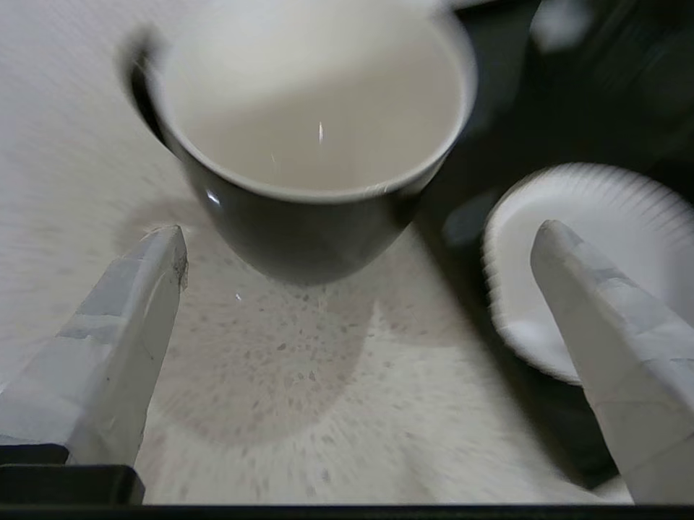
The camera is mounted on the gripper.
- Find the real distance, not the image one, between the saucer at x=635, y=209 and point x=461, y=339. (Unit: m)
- Roughly 0.109 metres.
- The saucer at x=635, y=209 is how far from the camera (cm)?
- Maybe 23.5 centimetres.
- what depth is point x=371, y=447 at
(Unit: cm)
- Roughly 19.2 centimetres from the viewpoint.
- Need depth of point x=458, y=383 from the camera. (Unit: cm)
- 20.7 centimetres.
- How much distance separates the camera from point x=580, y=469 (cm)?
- Its depth is about 18.9 centimetres.
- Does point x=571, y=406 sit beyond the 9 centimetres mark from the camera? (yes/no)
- Yes
